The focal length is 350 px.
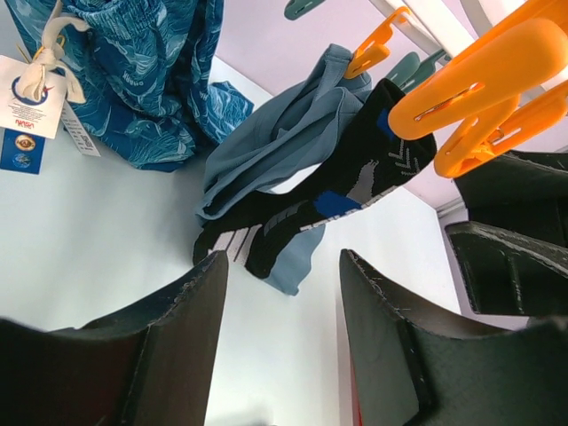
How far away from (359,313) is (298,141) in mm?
197

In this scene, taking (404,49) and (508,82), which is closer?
(508,82)

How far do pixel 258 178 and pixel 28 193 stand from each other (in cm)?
23.5

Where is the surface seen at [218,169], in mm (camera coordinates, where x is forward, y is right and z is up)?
(370, -66, 44)

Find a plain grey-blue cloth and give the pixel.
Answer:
[275, 142]

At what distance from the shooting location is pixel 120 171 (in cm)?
43.1

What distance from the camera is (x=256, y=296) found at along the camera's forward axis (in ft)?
1.58

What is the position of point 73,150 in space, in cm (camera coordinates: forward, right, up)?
(40.4, -23.8, 7.0)

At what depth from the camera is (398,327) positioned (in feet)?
0.23

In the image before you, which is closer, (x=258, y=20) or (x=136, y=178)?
(x=136, y=178)

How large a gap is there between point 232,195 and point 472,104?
9.46 inches

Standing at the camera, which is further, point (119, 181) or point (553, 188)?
point (119, 181)

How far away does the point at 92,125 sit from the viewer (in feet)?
1.22

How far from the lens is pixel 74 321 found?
0.33 m

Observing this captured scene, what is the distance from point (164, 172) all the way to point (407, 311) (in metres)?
0.44

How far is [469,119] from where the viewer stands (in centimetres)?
16.7

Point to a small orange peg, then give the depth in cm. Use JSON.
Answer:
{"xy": [377, 53], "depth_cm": 25.5}

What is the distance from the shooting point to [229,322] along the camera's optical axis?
1.432 feet

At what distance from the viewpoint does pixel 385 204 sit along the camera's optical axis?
84.3 centimetres
